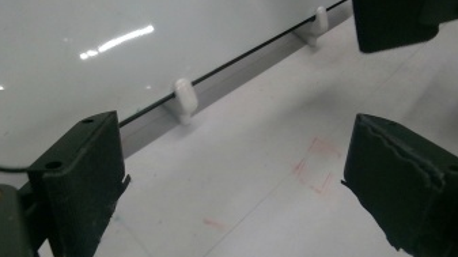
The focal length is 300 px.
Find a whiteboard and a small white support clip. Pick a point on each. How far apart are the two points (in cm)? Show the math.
Whiteboard: at (44, 60), depth ~ 14.0 cm
Small white support clip: at (182, 106), depth ~ 19.3 cm
Offset across the image ~ 6.2 cm
Depth offset = 19.3 - 14.0 = 5.3 cm
Distance = sqrt(offset across the image**2 + depth offset**2) = sqrt(6.2**2 + 5.3**2) = 8.2 cm
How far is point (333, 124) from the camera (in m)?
0.250
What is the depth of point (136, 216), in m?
0.175
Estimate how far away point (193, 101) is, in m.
0.195
